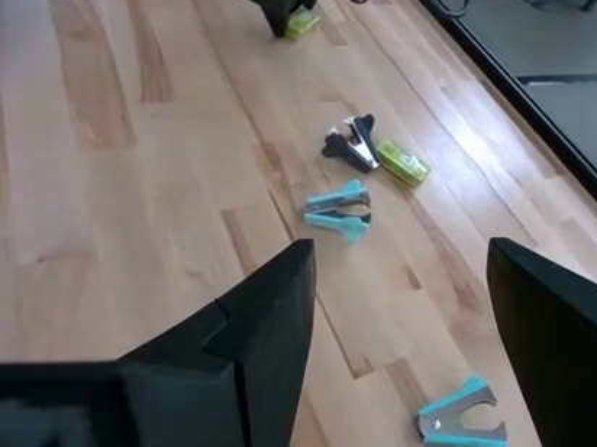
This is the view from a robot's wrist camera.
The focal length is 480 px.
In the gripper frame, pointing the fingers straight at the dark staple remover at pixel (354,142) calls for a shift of 2.5 centimetres to the left and 6.3 centimetres down.
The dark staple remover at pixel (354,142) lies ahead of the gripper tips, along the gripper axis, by 33.4 centimetres.
